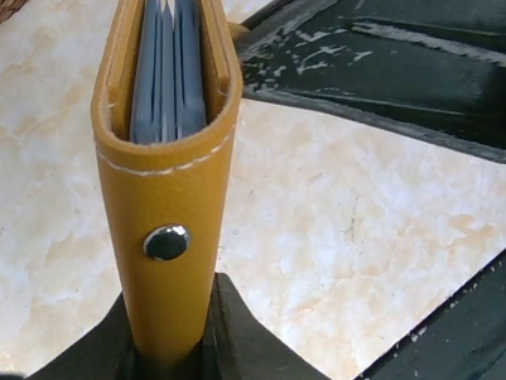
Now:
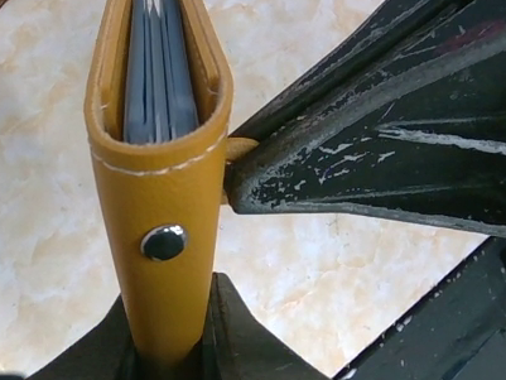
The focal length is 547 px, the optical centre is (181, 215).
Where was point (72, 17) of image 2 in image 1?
[91, 19]
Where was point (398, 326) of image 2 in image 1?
[412, 336]
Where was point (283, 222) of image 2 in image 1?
[297, 228]
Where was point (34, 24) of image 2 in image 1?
[53, 26]
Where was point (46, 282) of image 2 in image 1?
[59, 284]
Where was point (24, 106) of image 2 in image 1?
[41, 107]
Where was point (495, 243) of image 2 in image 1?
out of view
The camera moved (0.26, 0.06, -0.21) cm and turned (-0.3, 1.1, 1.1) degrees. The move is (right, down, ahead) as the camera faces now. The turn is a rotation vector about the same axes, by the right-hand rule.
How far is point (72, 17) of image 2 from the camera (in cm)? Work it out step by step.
Match in image 1: (91, 19)
Lens distortion: small
Corrected for the turn = (91, 19) rotated by (0.3, -1.1, -1.1) degrees = (76, 17)
Disparity in x = 76 - 72 = 4 px, too small to triangulate
Depth by eye ~ 31.7 cm
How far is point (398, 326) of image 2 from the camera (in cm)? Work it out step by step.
Match in image 1: (412, 336)
Lens distortion: small
Corrected for the turn = (412, 336) rotated by (0.3, -1.1, -1.1) degrees = (402, 328)
Disparity in x = 402 - 398 = 4 px, too small to triangulate
Depth by eye ~ 41.1 cm
